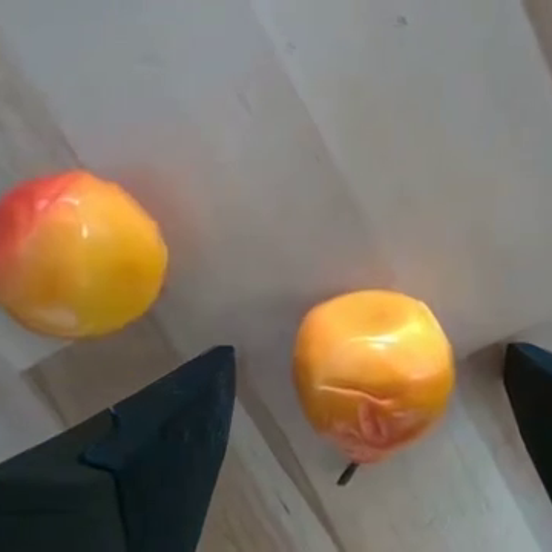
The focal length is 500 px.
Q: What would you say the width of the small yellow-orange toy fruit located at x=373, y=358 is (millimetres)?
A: 30 millimetres
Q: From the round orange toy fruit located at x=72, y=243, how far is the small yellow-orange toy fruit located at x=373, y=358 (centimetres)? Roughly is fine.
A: 5 centimetres
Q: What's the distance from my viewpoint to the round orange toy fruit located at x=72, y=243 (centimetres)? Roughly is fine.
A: 8 centimetres
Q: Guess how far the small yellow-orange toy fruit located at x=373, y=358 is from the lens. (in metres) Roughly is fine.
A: 0.09 metres
